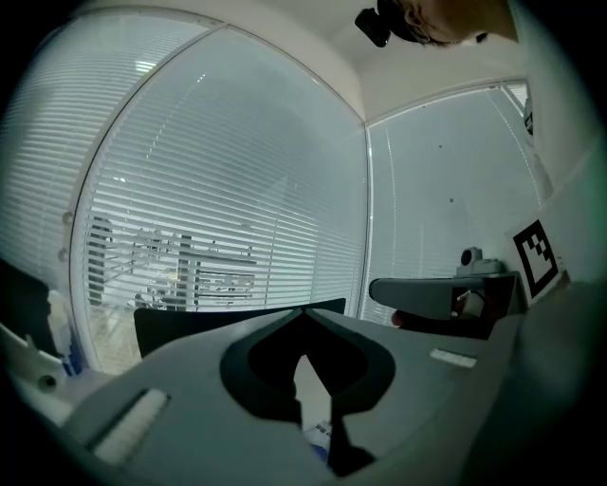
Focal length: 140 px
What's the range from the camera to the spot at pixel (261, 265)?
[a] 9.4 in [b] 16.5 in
[b] 16.5 in

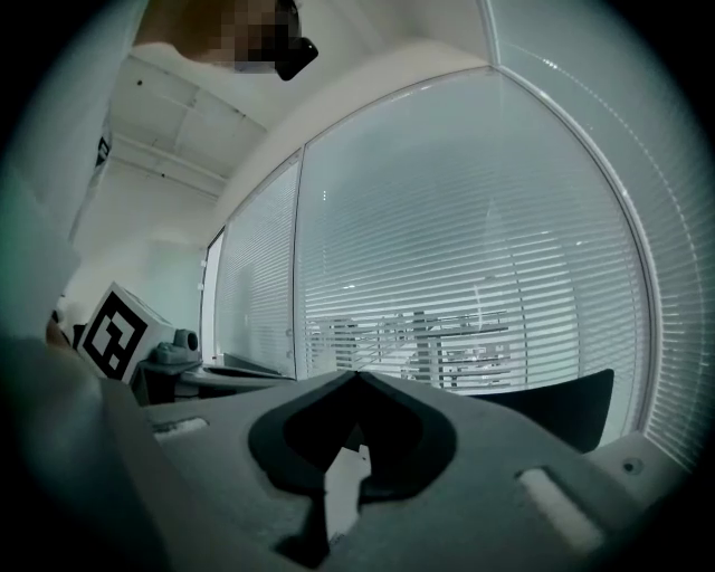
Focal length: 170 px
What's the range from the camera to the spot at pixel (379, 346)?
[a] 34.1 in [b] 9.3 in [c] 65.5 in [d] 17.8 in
[d] 17.8 in

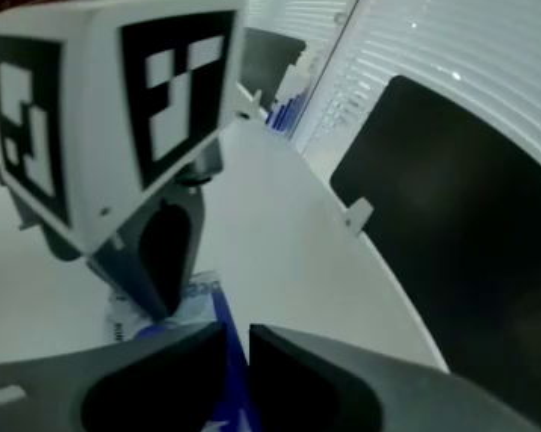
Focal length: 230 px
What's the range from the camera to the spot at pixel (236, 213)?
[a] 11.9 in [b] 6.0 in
[a] 11.9 in

